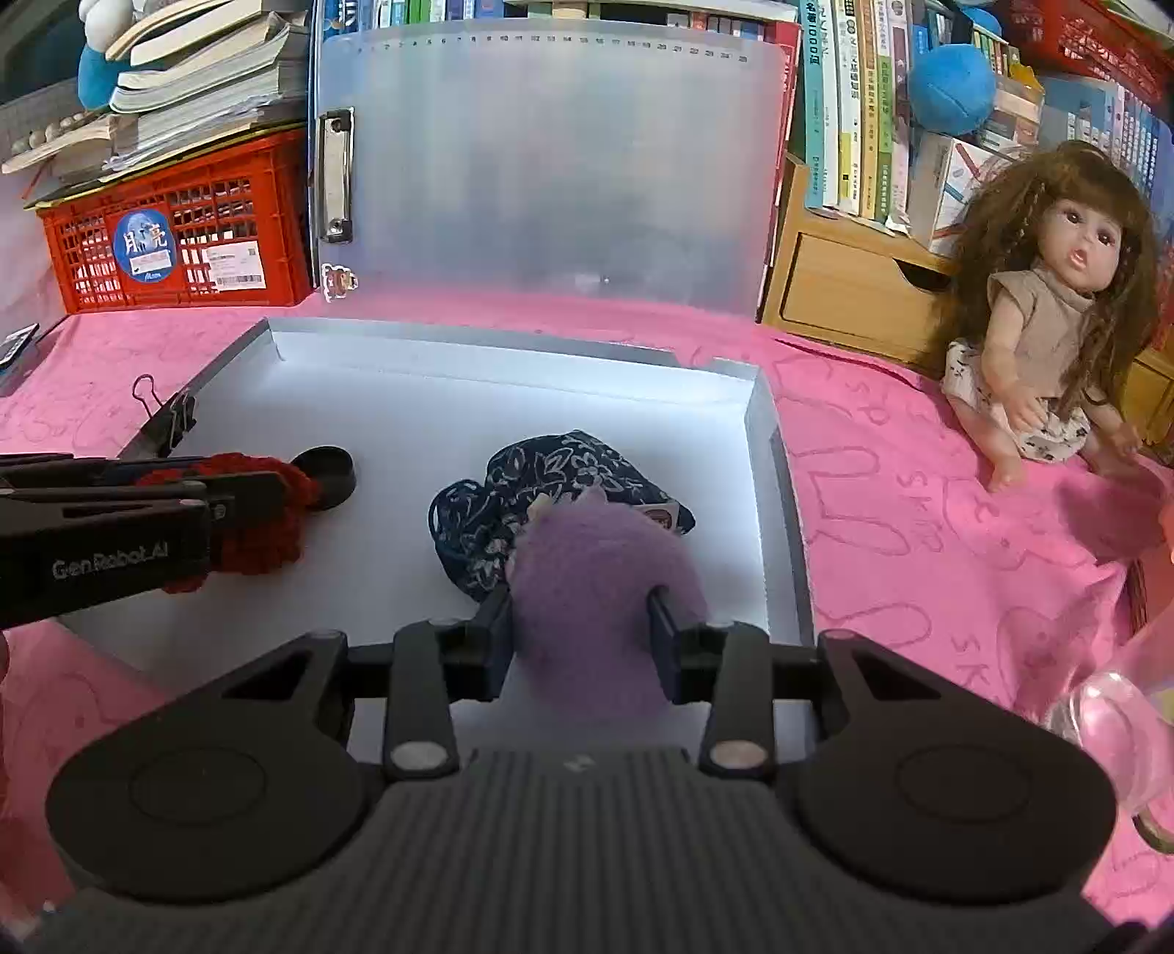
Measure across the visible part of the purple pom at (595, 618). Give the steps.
Actual size ≈ 5.5 cm
Opposite edges: (558, 707), (640, 512)
Size in pixels = √((640 - 558)² + (707 - 512)²) = 212 px
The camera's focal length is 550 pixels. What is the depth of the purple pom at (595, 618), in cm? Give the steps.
Depth = focal length × actual size / size in pixels = 550 × 5.5 / 212 = 14.3 cm
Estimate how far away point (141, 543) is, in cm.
10.3
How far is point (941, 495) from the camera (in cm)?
26.0
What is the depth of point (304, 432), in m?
0.262
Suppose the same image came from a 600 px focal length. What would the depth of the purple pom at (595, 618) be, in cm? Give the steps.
Depth = focal length × actual size / size in pixels = 600 × 5.5 / 212 = 15.6 cm
